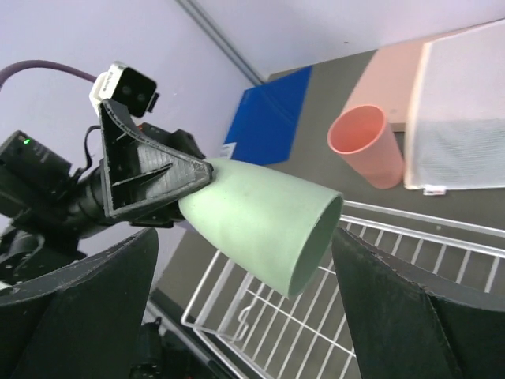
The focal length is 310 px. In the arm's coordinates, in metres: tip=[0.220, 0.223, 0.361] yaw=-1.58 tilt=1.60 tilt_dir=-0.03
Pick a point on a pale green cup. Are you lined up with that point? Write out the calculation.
Pale green cup: at (272, 220)
Spot straight below the gripper: (293, 268)
Offset right in the image ≈ -0.002 m
Offset up in the image ≈ 0.026 m
Image right, in the arm's axes = (cos(yaw), sin(yaw)) = (cos(-1.58), sin(-1.58)) = (-0.009, -1.000)
Image up, in the arm's axes = (-sin(yaw), cos(yaw)) = (1.000, -0.009)
Move = offset right × image right + offset up × image up = -0.002 × (-0.009, -1.000) + 0.026 × (1.000, -0.009) = (0.026, 0.002) m
New position = tip + move = (0.220, 0.223) + (0.026, 0.002) = (0.246, 0.225) m
Length of the move = √(0.026² + 0.002²) = 0.026 m
Lined up (within 0.02 m)? 0.026 ≥ 0.02, so no
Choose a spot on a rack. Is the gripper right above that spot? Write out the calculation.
Rack: at (293, 339)
Spot straight below the gripper: (293, 268)
Offset right in the image ≈ -0.183 m
Offset up in the image ≈ 0.065 m (as if seen from straight overhead; perspective puts the point's pixel below the landing spot)
Image right, in the arm's axes = (cos(yaw), sin(yaw)) = (cos(-1.58), sin(-1.58)) = (-0.009, -1.000)
Image up, in the arm's axes = (-sin(yaw), cos(yaw)) = (1.000, -0.009)
Move = offset right × image right + offset up × image up = -0.183 × (-0.009, -1.000) + 0.065 × (1.000, -0.009) = (0.067, 0.182) m
New position = tip + move = (0.220, 0.223) + (0.067, 0.182) = (0.287, 0.405) m
Length of the move = √(0.067² + 0.182²) = 0.194 m
Lined up (within 0.02 m)? 0.194 ≥ 0.02, so no
